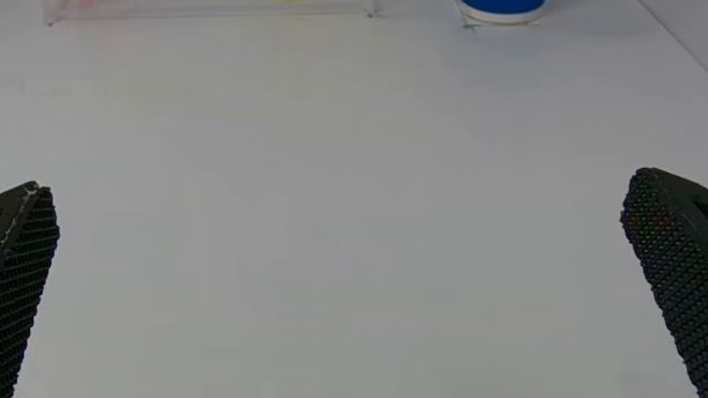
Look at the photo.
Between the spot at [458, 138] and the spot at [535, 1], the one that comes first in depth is the spot at [458, 138].
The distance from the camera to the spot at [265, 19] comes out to 52.6cm.
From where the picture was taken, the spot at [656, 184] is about 12.2cm away.
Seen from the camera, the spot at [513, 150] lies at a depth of 39.5cm.
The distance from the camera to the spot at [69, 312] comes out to 28.9cm.
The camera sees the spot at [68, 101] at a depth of 42.8cm.
